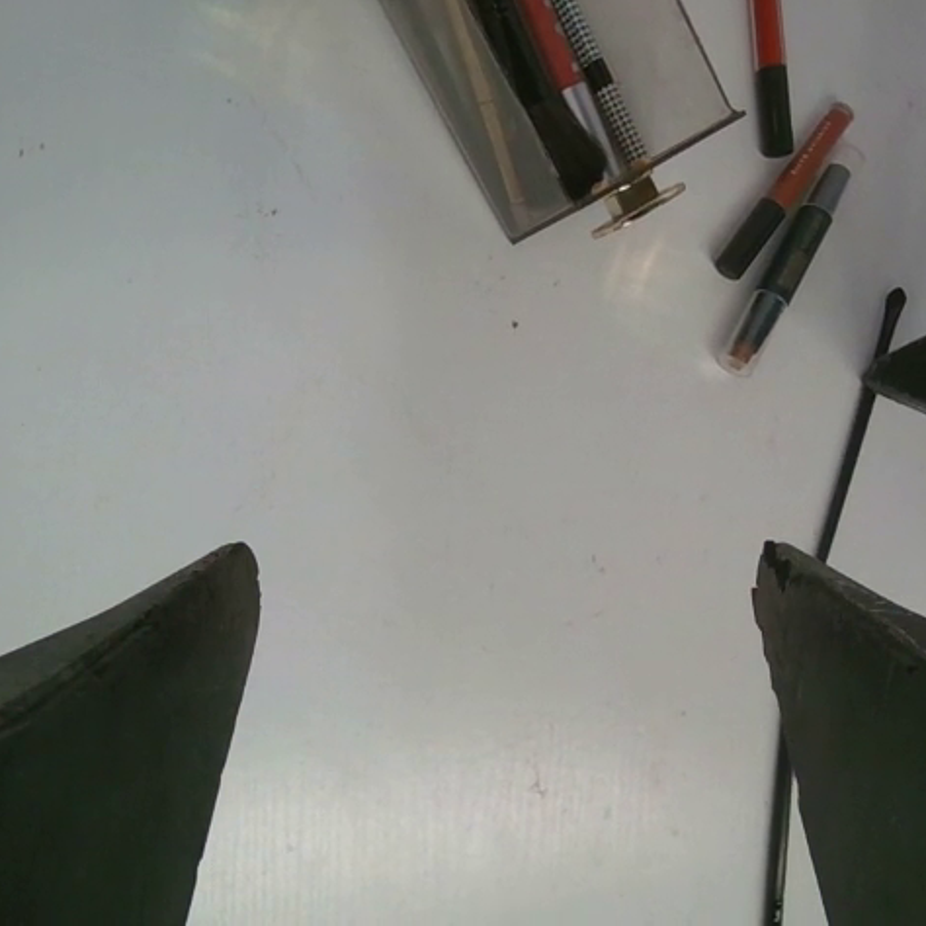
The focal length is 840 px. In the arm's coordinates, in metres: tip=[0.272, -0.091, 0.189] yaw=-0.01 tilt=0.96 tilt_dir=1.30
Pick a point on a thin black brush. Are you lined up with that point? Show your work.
Thin black brush: at (569, 145)
Going straight down, the gripper lands at: (342, 521)
Offset right in the image: about 0.087 m
Offset up in the image: about 0.149 m
Image right, in the arm's axes = (cos(yaw), sin(yaw)) = (cos(-0.01), sin(-0.01)) = (1.000, -0.010)
Image up, in the arm's axes = (-sin(yaw), cos(yaw)) = (0.010, 1.000)
Move = offset right * image right + offset up * image up = 0.087 * (1.000, -0.010) + 0.149 * (0.010, 1.000) = (0.088, 0.148) m
Goal = tip + move = (0.272, -0.091) + (0.088, 0.148) = (0.360, 0.057) m
Length of the move = sqrt(0.088^2 + 0.148^2) = 0.172 m
Lined up (within 0.02 m)? 0.172 >= 0.02, so no
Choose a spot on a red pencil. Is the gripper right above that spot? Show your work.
Red pencil: at (766, 84)
Going straight down, the gripper lands at: (342, 521)
Offset right in the image: about 0.186 m
Offset up in the image: about 0.194 m
Image right, in the arm's axes = (cos(yaw), sin(yaw)) = (cos(-0.01), sin(-0.01)) = (1.000, -0.010)
Image up, in the arm's axes = (-sin(yaw), cos(yaw)) = (0.010, 1.000)
Move = offset right * image right + offset up * image up = 0.186 * (1.000, -0.010) + 0.194 * (0.010, 1.000) = (0.188, 0.192) m
Goal = tip + move = (0.272, -0.091) + (0.188, 0.192) = (0.460, 0.101) m
Length of the move = sqrt(0.188^2 + 0.192^2) = 0.269 m
Lined up (within 0.02 m)? 0.269 >= 0.02, so no
